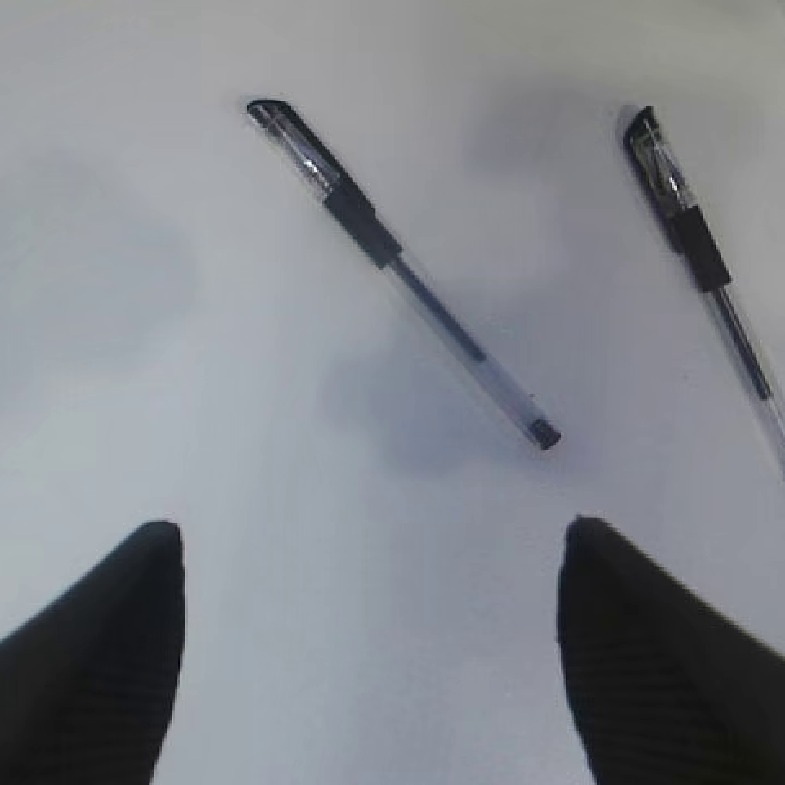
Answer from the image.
Please check if the fingers are aligned to the pen at (283, 126) within 1 inch. True or false?

false

How far is the pen at (283, 126) in front of your fingers, counting only the direction they point?

Around 6.8 inches to go.

